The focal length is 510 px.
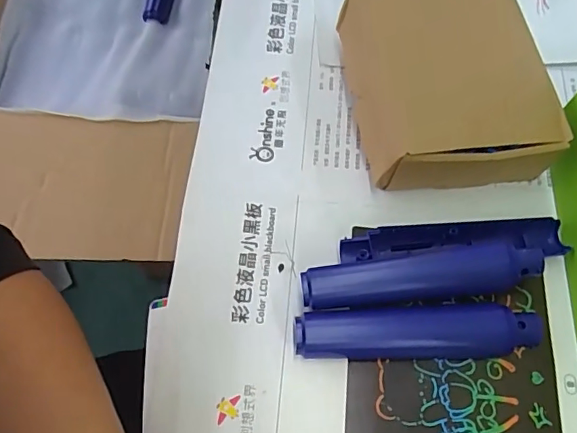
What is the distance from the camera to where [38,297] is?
31.5cm

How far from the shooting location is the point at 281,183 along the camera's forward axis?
39.9 centimetres

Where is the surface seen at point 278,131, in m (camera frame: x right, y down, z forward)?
(-0.007, -0.067, 0.426)

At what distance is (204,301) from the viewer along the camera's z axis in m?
0.357

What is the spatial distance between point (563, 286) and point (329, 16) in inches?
11.40

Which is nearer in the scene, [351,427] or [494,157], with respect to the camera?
[351,427]

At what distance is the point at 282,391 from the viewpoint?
1.084ft

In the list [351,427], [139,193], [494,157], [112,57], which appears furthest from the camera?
[112,57]

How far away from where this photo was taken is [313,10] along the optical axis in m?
0.466

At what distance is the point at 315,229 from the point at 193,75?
0.304 m

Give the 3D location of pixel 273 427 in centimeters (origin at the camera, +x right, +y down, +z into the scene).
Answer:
(-0.9, 13.7, 32.1)

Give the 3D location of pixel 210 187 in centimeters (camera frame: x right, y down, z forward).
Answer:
(-5.8, -2.0, 39.9)

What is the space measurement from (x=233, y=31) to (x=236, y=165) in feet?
0.434

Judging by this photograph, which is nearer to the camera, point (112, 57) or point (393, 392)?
point (393, 392)

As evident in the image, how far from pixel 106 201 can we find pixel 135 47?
218mm

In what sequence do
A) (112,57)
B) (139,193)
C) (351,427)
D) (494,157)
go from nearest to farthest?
(351,427) < (494,157) < (139,193) < (112,57)

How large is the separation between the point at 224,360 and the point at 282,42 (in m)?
0.277

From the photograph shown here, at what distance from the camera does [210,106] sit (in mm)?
437

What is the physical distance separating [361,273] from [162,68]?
409 millimetres

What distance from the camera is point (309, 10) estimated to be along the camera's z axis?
1.533 feet

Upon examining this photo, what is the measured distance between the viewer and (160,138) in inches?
22.34

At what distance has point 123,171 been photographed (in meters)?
0.567

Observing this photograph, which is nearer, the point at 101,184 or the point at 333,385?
the point at 333,385
